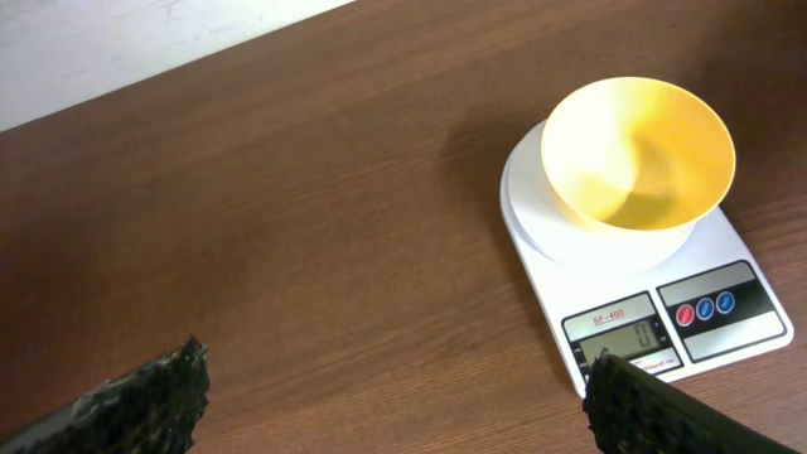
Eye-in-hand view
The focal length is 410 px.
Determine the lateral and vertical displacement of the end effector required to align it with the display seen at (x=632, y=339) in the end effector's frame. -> right by 16.4 cm and down by 12.8 cm
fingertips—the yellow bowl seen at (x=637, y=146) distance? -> ~30.3 cm
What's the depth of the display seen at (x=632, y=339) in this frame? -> ~29.2 cm
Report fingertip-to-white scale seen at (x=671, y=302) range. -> ~27.9 cm
